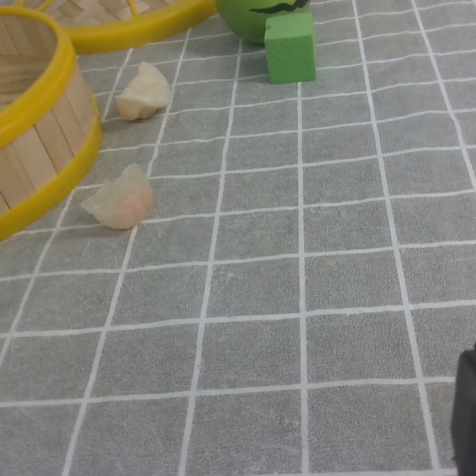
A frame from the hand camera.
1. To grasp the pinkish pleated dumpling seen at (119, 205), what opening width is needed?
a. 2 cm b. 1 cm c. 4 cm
c
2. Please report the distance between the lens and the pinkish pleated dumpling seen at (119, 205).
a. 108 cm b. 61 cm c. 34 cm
c
